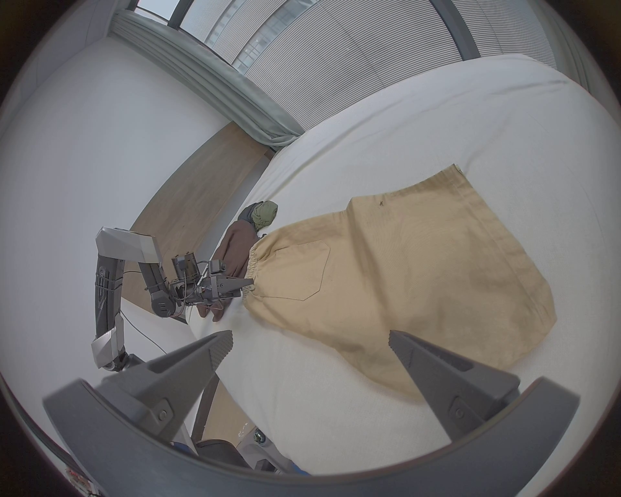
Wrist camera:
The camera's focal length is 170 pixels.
Query: What depth would a depth sensor at the camera report for the point at (205, 256)? Give it in mm.
Result: 908 mm
Query: closer one? the point at (182, 148) / the point at (244, 349)
Result: the point at (244, 349)
Query: the depth at the point at (409, 295)? Give it in mm.
Result: 174 mm
Query: The point at (312, 118) is how far from the point at (390, 114)? Give it in mm.
Result: 899 mm
Query: is the point at (222, 163) behind the point at (390, 114) depth-wise
Result: yep
Query: how far between the point at (182, 148) and the point at (222, 163)
Give it in mm.
Result: 307 mm
Query: Depth estimate for the point at (312, 118), please. Give it in mm.
Result: 1094 mm
Query: How far apart are the point at (205, 256) and the point at (409, 295) in real space, point to point? Give it in mm.
Result: 1042 mm
